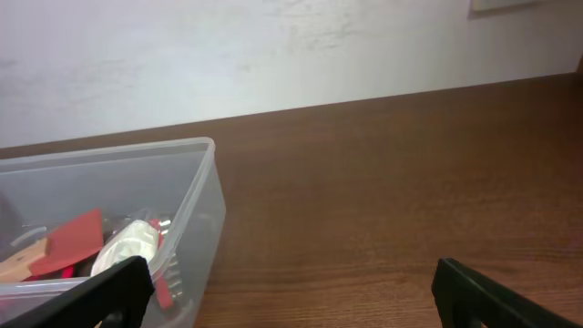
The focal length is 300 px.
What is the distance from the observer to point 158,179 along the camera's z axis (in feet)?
1.177

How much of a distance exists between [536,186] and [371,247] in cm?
21.4

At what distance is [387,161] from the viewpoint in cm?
41.8

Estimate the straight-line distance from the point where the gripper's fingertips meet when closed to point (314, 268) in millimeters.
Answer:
207

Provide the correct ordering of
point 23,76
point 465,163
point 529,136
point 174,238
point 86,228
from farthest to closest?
point 23,76 > point 529,136 > point 465,163 > point 86,228 > point 174,238

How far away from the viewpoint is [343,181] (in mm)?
394

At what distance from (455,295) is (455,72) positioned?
612mm

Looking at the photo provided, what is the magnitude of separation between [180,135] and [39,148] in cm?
32.7

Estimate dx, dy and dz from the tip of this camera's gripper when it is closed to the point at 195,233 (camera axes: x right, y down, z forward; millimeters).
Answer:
(-86, 30, 176)

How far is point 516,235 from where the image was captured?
28.6 cm

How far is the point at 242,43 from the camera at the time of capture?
0.549 meters

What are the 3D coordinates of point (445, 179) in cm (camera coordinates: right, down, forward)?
(19.6, 2.1, 36.7)

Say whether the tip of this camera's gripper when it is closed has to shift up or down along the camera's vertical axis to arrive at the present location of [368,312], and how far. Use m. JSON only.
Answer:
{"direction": "down", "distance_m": 0.090}

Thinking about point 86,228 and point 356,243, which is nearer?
point 356,243

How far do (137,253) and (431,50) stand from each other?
58.1 cm

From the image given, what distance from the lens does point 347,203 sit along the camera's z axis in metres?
0.357

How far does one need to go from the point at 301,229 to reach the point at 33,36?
60.7 centimetres

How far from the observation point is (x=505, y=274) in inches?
10.05

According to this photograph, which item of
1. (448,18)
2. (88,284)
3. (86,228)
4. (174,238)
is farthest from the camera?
(448,18)

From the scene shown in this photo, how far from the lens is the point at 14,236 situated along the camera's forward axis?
39.0 cm

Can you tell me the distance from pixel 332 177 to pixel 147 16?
435 millimetres

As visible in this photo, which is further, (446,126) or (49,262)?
(446,126)

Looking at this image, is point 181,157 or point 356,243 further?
point 181,157

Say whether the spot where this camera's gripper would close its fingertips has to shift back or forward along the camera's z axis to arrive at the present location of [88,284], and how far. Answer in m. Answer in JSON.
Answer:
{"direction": "back", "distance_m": 0.024}

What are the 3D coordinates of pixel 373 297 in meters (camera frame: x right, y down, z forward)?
(0.073, 0.117, 0.255)

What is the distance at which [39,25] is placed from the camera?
52.7 cm

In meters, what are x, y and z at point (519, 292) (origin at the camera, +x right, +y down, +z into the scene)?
(0.190, 0.106, 0.241)
